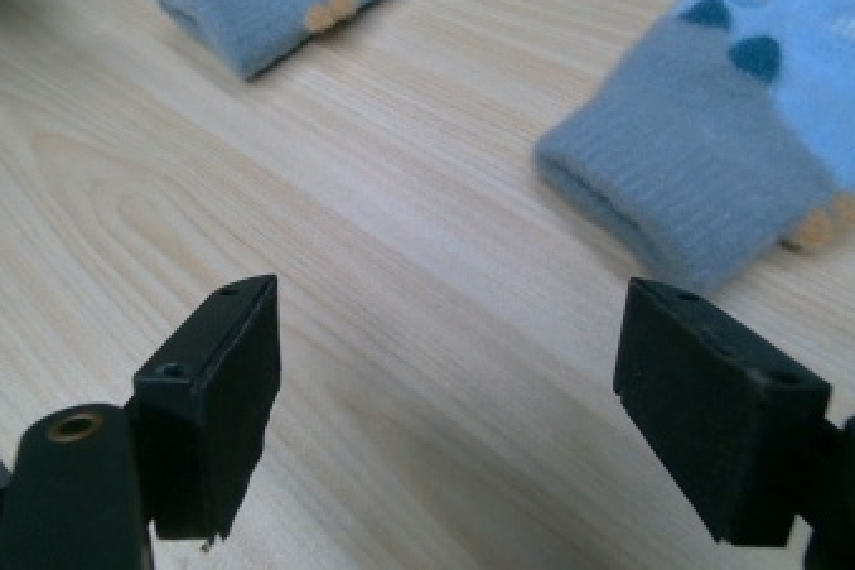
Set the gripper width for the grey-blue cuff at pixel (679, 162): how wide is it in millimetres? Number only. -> 58
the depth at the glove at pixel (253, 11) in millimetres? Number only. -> 180
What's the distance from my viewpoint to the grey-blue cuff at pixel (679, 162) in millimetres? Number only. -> 129
